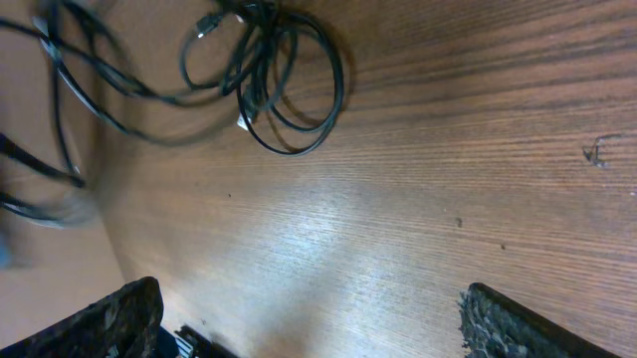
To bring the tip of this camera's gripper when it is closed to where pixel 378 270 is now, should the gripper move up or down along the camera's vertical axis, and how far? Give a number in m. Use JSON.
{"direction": "down", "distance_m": 0.032}

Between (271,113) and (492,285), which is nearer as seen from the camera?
(492,285)

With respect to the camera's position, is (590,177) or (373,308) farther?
(373,308)

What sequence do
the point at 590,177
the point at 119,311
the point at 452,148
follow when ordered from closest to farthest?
the point at 119,311, the point at 590,177, the point at 452,148

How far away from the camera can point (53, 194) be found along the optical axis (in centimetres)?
75.9

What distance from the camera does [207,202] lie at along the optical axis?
0.386 m

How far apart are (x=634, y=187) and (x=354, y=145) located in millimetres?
136

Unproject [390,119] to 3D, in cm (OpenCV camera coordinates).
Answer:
(4.5, -3.5, 19.2)

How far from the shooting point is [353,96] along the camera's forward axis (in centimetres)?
20.5

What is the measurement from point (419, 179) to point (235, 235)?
0.239m

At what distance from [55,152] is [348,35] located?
2.788 ft

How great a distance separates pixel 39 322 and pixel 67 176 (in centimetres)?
34.7

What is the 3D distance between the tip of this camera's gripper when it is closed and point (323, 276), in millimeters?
190

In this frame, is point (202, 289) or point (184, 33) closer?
point (184, 33)

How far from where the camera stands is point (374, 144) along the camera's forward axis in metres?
0.204

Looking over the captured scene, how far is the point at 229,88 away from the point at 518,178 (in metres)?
0.226

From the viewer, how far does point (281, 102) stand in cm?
25.1

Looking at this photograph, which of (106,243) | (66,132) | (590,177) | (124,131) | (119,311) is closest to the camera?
(119,311)

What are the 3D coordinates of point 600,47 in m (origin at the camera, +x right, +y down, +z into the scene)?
(0.109, -0.050, 0.123)

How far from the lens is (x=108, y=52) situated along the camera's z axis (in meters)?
0.465

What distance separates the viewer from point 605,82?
12.5 centimetres

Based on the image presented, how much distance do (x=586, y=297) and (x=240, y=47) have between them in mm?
273

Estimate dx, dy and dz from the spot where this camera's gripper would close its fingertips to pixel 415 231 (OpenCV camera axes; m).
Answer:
(0.063, -0.002, 0.108)

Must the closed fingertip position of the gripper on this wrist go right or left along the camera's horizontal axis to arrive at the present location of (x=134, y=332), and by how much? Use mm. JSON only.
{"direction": "left", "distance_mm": 46}

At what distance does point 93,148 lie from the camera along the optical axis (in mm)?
686

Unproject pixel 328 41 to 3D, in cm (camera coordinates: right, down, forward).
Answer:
(0.8, -8.7, 20.5)

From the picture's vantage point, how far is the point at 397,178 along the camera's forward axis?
20.1cm
